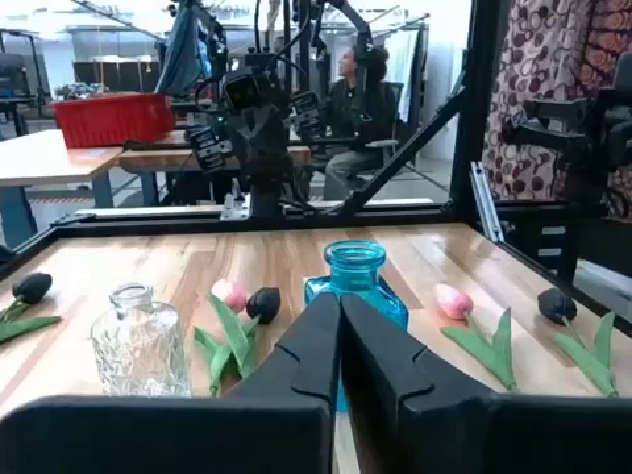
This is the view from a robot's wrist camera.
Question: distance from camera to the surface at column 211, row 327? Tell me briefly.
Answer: The surface at column 211, row 327 sits 46.0 cm from the camera.

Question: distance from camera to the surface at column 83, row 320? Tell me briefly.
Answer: The surface at column 83, row 320 sits 47.0 cm from the camera.

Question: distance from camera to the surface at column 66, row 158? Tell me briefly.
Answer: The surface at column 66, row 158 sits 161.2 cm from the camera.

